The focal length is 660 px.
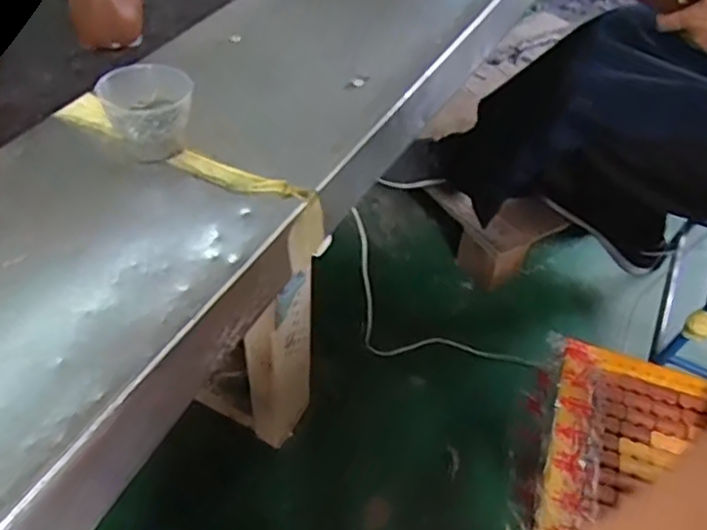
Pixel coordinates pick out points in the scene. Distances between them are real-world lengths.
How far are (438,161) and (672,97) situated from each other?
0.52m

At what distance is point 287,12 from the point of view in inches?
26.69

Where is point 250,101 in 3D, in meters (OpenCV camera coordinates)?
(-0.096, -0.152, 0.614)

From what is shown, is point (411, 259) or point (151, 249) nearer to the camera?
point (151, 249)

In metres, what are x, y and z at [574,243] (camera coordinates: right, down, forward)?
(0.442, -0.044, 1.316)

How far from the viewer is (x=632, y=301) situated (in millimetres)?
1187

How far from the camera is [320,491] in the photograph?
105.2 centimetres

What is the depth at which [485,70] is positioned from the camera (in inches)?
63.10

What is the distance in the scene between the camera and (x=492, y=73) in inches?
63.51

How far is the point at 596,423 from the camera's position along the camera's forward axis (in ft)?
2.04

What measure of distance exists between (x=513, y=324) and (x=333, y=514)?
488mm

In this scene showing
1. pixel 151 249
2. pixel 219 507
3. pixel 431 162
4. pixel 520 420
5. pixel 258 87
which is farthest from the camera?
pixel 431 162

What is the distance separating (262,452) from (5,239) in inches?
27.60

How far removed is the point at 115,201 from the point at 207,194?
0.06 meters

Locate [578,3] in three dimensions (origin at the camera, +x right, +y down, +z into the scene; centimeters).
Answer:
(71.0, -82.5, 207.7)

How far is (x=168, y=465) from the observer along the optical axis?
3.280 ft

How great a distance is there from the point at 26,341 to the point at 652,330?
41.84 inches

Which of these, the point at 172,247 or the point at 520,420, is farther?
the point at 520,420

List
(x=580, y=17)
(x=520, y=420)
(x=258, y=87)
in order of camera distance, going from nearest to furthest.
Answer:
(x=258, y=87)
(x=520, y=420)
(x=580, y=17)

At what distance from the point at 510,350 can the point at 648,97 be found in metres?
0.58

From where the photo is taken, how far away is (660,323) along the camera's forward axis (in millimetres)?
1156

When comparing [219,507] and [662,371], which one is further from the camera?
[219,507]

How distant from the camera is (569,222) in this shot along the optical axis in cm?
127.8
